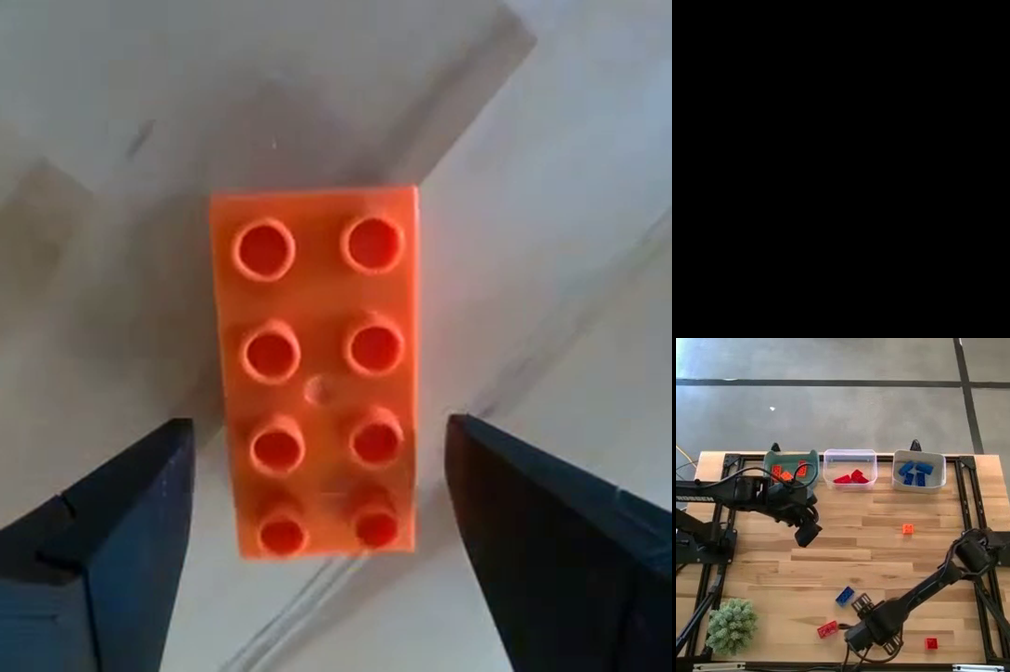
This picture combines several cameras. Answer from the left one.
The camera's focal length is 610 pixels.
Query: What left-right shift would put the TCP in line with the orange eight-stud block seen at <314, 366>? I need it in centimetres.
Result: left 0.4 centimetres
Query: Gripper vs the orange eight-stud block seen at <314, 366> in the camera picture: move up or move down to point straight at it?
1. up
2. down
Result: 1
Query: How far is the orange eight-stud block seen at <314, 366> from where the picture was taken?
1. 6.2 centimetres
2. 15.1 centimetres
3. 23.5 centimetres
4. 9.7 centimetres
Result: 4
